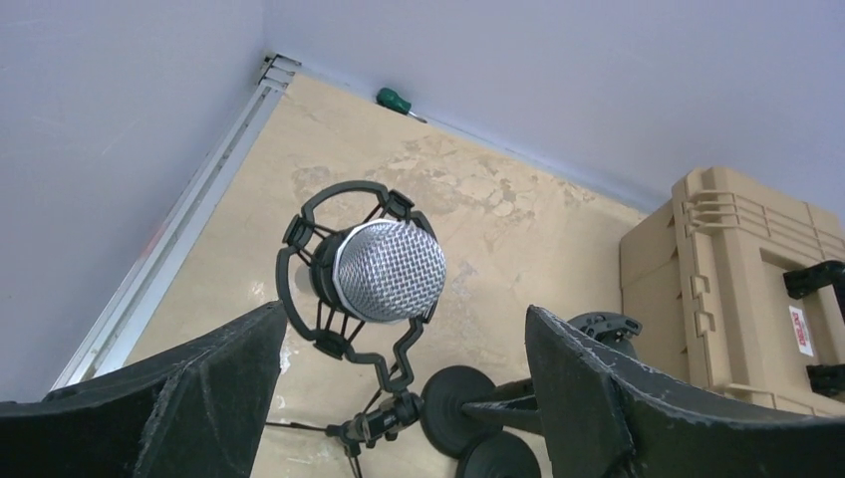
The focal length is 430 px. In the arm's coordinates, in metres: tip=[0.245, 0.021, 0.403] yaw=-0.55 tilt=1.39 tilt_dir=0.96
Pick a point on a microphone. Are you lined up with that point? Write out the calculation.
Microphone: at (389, 272)
Where the gripper would land, going straight down: (313, 437)
Error right in the image ≈ -0.001 m
Error up in the image ≈ 0.027 m
Image right, in the arm's axes = (cos(yaw), sin(yaw)) = (cos(-0.55), sin(-0.55)) = (0.853, -0.523)
Image up, in the arm's axes = (-sin(yaw), cos(yaw)) = (0.523, 0.853)
Move = error right × image right + error up × image up = -0.001 × (0.853, -0.523) + 0.027 × (0.523, 0.853) = (0.013, 0.024) m
Target = tip + move = (0.245, 0.021) + (0.013, 0.024) = (0.258, 0.045) m
Length of the move = √(0.013² + 0.024²) = 0.027 m
Lined up (within 0.02 m)? 0.027 ≥ 0.02, so no
